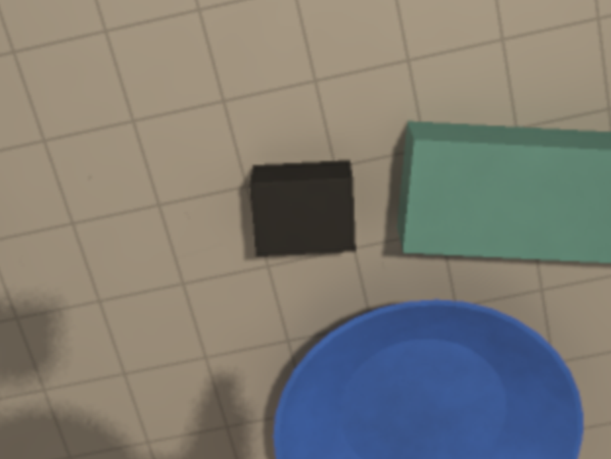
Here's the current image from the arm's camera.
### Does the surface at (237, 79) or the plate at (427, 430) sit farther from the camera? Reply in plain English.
The plate at (427, 430), by depth.

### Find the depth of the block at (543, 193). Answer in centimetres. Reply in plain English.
It's roughly 39 centimetres from the lens.

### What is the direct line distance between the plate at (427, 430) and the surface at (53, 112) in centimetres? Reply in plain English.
roughly 26 centimetres

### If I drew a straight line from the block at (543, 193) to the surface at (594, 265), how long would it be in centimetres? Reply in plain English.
Around 7 centimetres, point to point.

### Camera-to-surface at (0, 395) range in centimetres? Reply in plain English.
I'd say 47 centimetres.

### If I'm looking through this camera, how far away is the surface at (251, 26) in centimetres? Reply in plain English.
39 centimetres.

